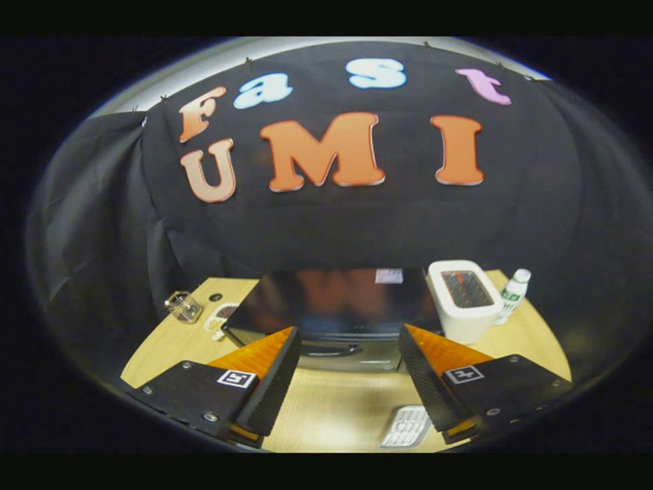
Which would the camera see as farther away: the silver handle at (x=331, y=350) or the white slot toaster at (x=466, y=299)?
white slot toaster
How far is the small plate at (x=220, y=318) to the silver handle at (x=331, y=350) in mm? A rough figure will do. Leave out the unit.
498
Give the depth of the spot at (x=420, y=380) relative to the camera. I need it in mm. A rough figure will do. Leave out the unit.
89
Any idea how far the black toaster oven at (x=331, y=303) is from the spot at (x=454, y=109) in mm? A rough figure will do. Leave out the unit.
693
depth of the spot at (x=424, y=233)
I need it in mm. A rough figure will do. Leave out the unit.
662
